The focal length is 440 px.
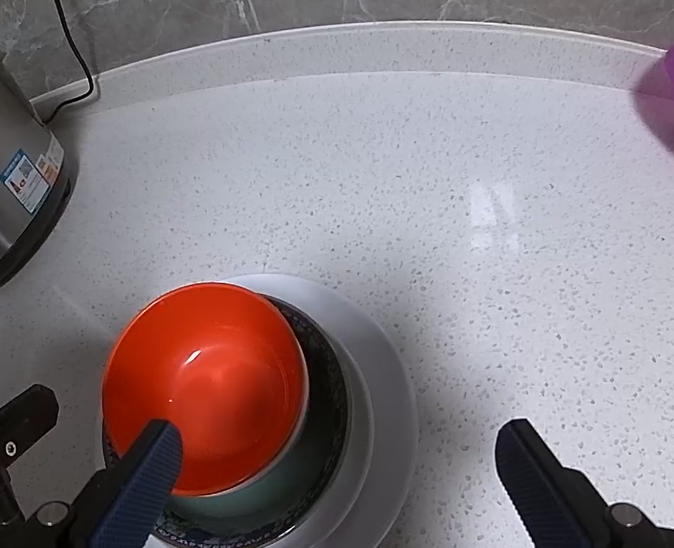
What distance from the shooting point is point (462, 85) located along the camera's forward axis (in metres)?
0.42

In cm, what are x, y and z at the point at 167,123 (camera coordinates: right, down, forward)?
(-20.4, -18.4, 47.9)

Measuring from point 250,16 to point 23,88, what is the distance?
0.42 m

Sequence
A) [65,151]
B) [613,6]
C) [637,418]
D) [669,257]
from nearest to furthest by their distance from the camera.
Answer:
[637,418]
[669,257]
[613,6]
[65,151]

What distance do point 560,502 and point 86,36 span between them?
2.123 feet

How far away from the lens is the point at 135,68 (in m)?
0.48

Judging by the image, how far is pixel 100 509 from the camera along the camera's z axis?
6.7 cm

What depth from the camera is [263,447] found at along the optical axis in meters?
0.18

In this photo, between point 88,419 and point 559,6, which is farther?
point 559,6

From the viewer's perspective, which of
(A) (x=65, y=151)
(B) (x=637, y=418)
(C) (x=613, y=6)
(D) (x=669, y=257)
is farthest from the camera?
(A) (x=65, y=151)

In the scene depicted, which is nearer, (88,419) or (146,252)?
(88,419)

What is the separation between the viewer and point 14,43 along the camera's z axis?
445 millimetres

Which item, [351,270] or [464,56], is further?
[464,56]

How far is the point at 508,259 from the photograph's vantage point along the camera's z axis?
293 mm

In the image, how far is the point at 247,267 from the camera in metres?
0.33

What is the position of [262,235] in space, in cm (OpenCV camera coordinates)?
(-6.0, -3.1, 34.5)

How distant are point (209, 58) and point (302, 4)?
0.432 ft

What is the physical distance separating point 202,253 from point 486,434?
255 mm

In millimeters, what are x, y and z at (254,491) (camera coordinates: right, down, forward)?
(-36, 94, 170)

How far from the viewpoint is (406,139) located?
381 millimetres

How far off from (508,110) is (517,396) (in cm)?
28.3

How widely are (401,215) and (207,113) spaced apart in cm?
28.5

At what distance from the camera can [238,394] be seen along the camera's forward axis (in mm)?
220
